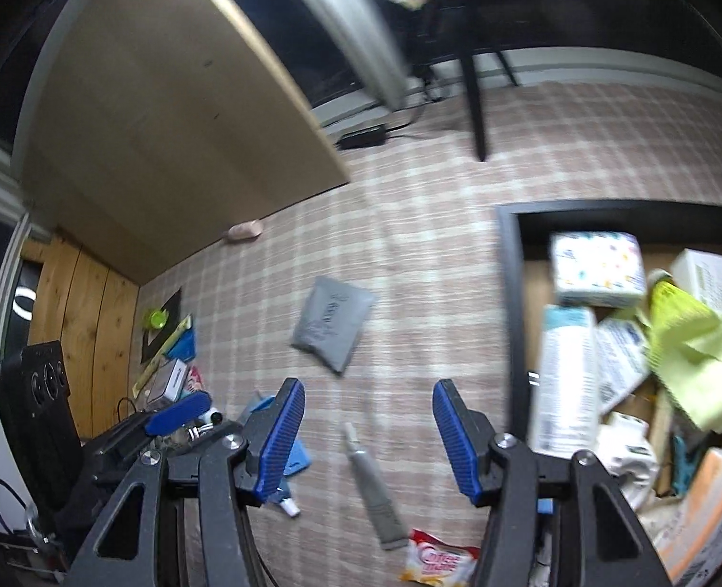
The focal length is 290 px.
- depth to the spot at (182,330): 14.8 in
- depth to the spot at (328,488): 8.6 in
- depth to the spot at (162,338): 15.5 in
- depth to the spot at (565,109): 8.8 in
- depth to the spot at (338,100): 14.0 in
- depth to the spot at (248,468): 2.6 in
